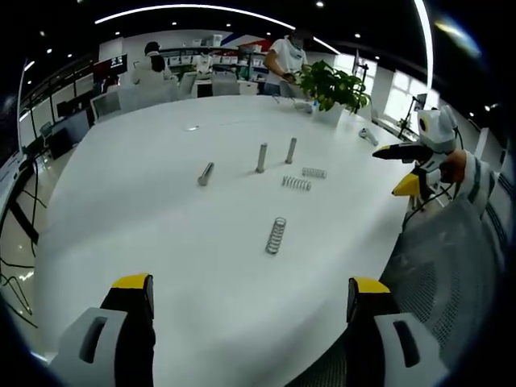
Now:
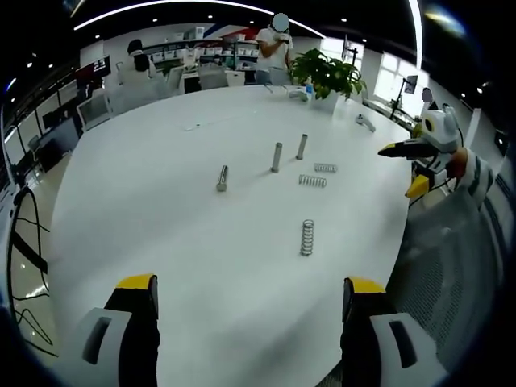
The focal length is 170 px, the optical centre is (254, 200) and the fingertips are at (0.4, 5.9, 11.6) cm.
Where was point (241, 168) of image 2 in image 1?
[228, 167]
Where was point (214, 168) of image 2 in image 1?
[201, 164]
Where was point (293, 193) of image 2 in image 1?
[275, 193]
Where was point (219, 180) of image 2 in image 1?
[202, 174]
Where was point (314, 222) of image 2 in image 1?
[286, 221]
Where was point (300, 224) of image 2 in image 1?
[271, 222]
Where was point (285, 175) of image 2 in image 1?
[270, 176]
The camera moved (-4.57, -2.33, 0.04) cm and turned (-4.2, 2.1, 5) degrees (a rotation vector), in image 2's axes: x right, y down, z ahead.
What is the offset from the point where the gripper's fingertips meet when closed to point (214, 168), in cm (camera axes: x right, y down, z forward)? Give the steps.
In image 1: (201, 164)
Lens distortion: too large to triangulate
Depth ≈ 31.7 cm
Right of the camera ≈ -7.5 cm
Down from the camera ≈ -6.2 cm
From the fingertips = (right, down, depth) - fingertips = (-7.5, -6.2, 31.7) - (0.4, 5.9, 11.6) = (-7.9, -12.1, 20.1) cm
Between the fingers? no
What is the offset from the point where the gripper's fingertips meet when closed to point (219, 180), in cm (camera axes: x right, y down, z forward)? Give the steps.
In image 1: (202, 174)
Lens distortion: small
Without the rotation = (202, 174) rotated by (4.2, -2.1, -5) degrees = (192, 166)
Parallax in x = 192 - 219 = -27 px
Pixels from centre = 192 - 254 = -62 px
Depth = (focal length * move right - pixels from centre * move ahead) / parallax = (170 * (-4.57) - (-62) * 0.04) / (-27) = (-776.9 - (-2.48)) / (-27) = -774.42 / (-27) = 28.7 cm
Right of the camera = (x - centre x) * depth / focal length = (219 - 254) * 28.7 / 170 = -5.9 cm
Down from the camera = (y - centre y) * depth / focal length = (180 - 200) * 28.7 / 170 = -3.4 cm
From the fingertips = (right, down, depth) - fingertips = (-5.9, -3.4, 28.7) - (0.4, 5.9, 11.6) = (-6.3, -9.3, 17.1) cm
Between the fingers? no
